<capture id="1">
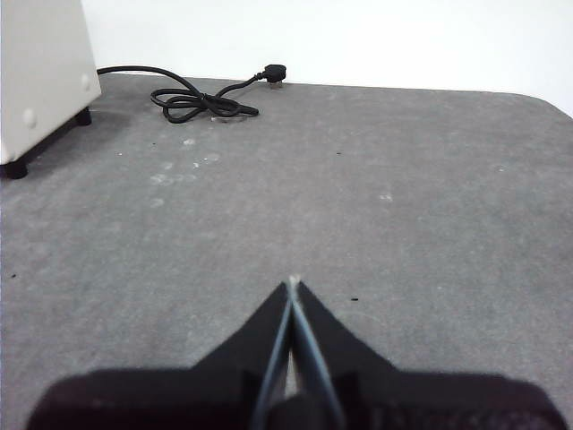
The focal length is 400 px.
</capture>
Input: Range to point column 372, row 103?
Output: 64.2 centimetres
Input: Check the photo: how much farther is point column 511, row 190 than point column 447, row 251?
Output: 8.9 centimetres
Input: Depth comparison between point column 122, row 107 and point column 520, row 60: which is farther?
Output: Point column 520, row 60
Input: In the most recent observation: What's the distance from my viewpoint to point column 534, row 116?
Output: 62.4 centimetres
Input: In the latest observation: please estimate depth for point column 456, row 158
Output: 48.8 centimetres
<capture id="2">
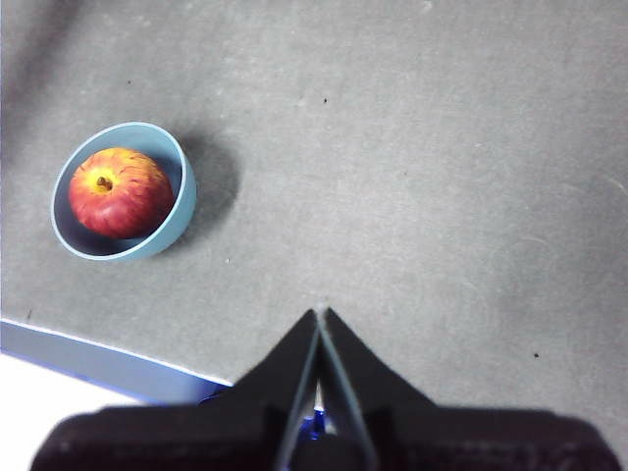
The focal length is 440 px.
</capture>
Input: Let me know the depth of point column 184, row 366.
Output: 35.7 centimetres
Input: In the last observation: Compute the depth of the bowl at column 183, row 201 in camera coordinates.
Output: 34.5 centimetres
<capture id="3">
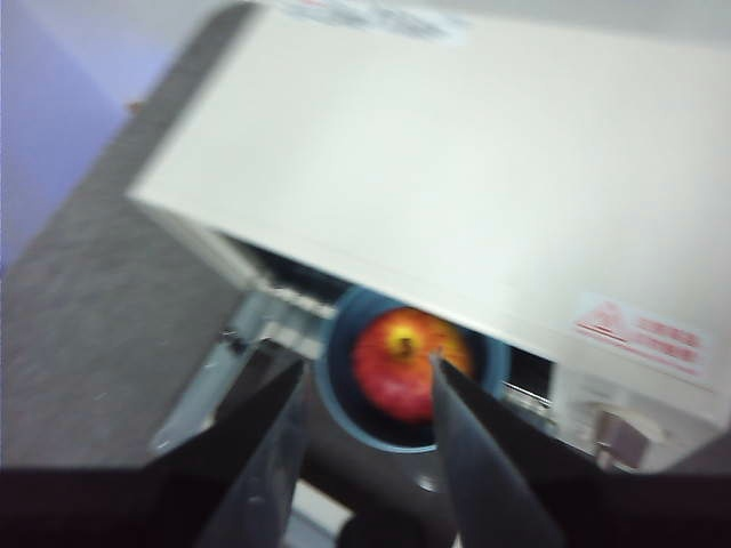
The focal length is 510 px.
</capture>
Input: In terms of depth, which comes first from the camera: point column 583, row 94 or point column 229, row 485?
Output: Point column 229, row 485
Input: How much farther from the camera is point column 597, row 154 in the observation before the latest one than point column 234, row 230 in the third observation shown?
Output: 4.7 centimetres
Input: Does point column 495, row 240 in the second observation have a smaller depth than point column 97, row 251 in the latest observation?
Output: Yes
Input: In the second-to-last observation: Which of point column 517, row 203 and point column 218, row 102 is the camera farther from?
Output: Point column 218, row 102
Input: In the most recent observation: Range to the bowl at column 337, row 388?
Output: 31.6 centimetres
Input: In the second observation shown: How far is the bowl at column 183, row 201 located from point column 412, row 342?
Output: 20.4 centimetres
